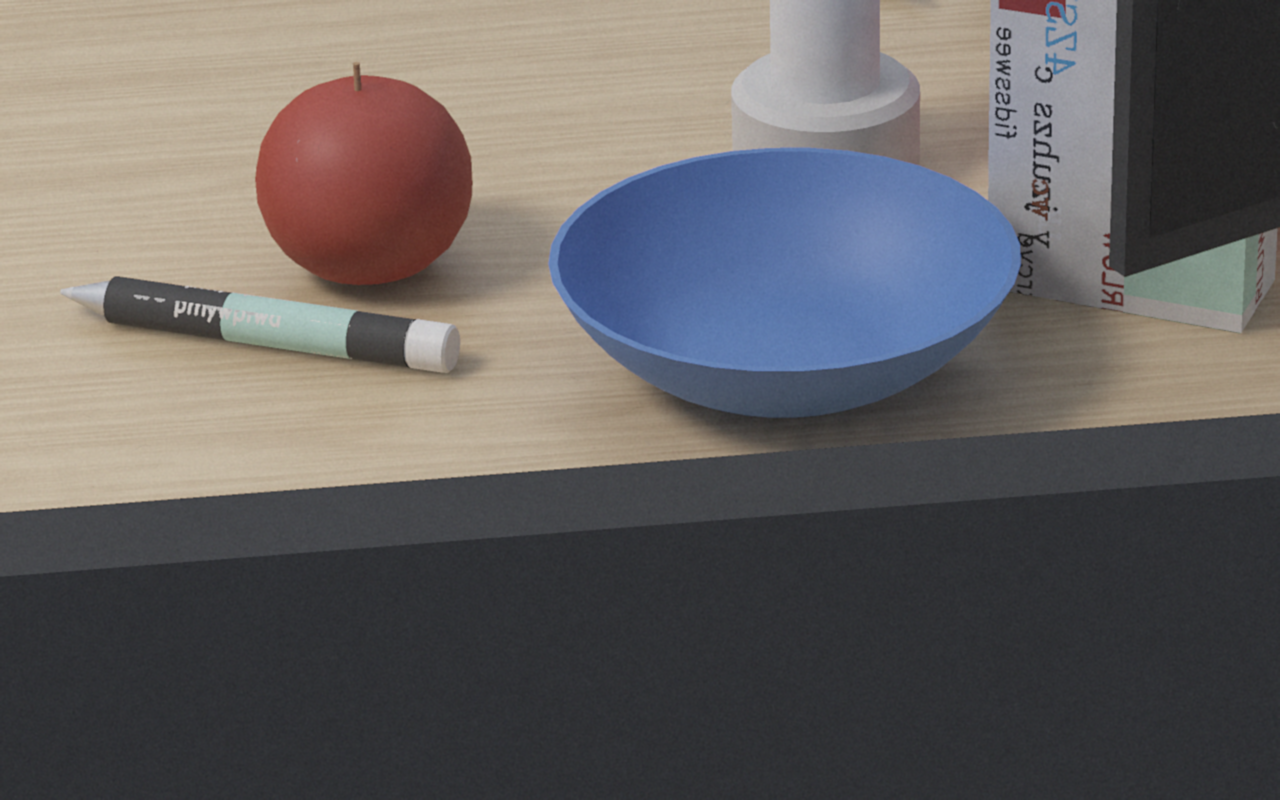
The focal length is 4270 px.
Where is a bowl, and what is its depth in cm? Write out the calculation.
Location: (785, 276)
Edge pixels: (552, 283), (1014, 283)
Span in pixels = 1014 - 552 = 462 px
True span ≈ 15.3 cm
Distance = focal length × true span / span in pixels = 4270 × 15.3 / 462 = 141.4 cm
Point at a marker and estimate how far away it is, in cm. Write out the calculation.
Location: (272, 322)
Edge pixels: (256, 344), (263, 297)
Span in pixels = √((263 - 256)² + (344 - 297)²) = 48 px
True span ≈ 1.6 cm
Distance = focal length × true span / span in pixels = 4270 × 1.6 / 48 = 142.3 cm
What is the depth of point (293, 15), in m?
1.707
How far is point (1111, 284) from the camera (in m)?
1.473
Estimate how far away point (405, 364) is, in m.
1.453
